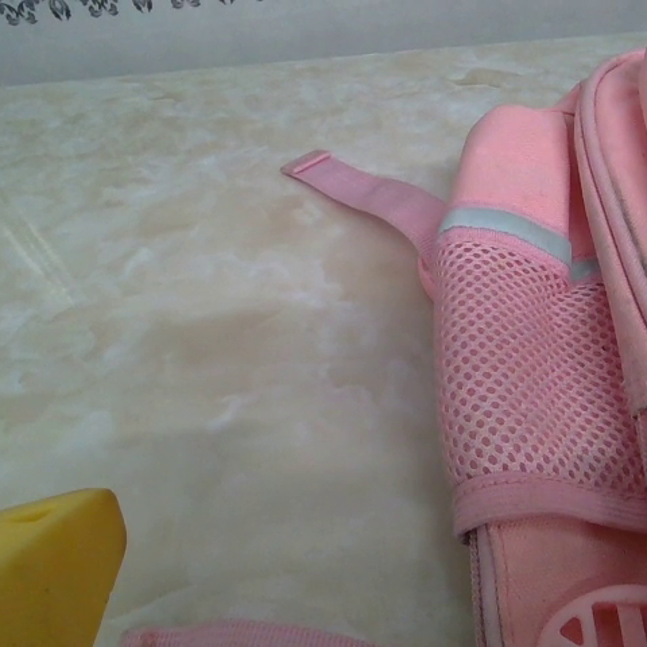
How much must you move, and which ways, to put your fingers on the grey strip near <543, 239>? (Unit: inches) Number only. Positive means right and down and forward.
+1.9, -1.0, +3.6
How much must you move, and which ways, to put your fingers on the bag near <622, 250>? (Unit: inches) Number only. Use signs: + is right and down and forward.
+2.6, -1.0, +3.0
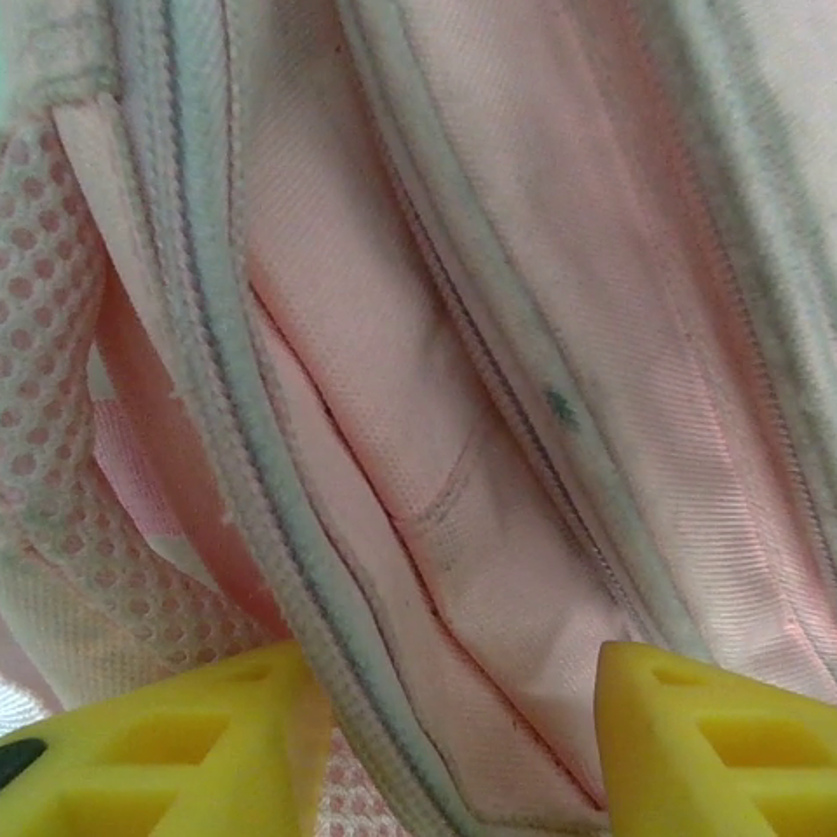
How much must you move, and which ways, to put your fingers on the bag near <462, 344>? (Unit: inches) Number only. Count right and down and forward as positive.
+0.0, -1.7, +0.6
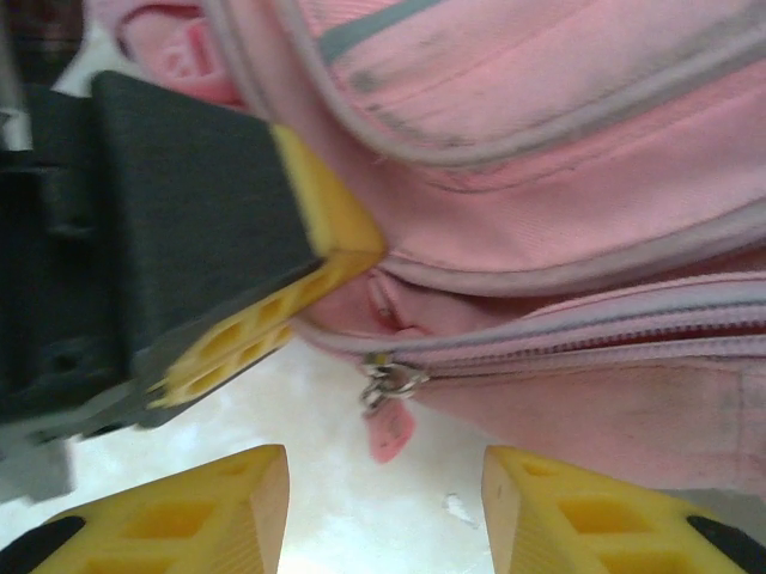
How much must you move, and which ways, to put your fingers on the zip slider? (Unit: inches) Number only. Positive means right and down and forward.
+0.1, -0.4, +0.5
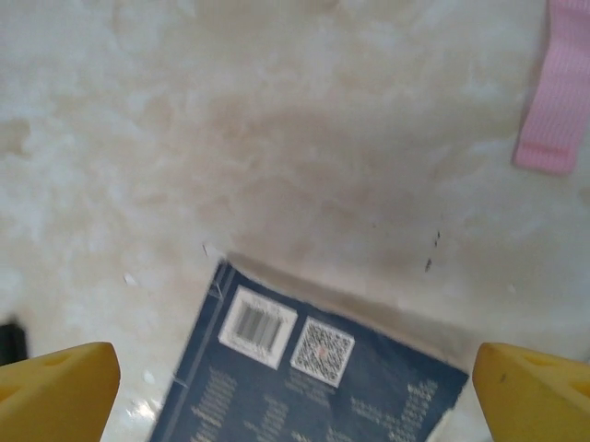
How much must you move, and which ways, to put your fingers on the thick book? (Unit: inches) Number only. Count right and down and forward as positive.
-0.4, +2.7, +2.4
